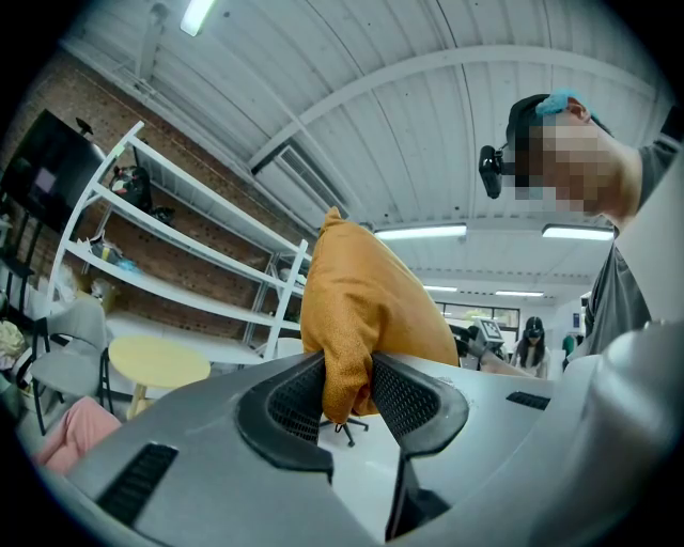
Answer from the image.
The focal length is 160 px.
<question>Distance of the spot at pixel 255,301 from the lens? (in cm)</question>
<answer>203.8 cm.</answer>
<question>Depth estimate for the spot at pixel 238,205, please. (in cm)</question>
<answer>182.6 cm.</answer>
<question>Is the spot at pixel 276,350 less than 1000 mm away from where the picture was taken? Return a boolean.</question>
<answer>False</answer>
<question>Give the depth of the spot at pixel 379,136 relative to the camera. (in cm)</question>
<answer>132.1 cm.</answer>
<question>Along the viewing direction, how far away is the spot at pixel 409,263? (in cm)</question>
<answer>387.7 cm.</answer>
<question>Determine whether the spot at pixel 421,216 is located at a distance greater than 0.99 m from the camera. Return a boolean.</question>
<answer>True</answer>
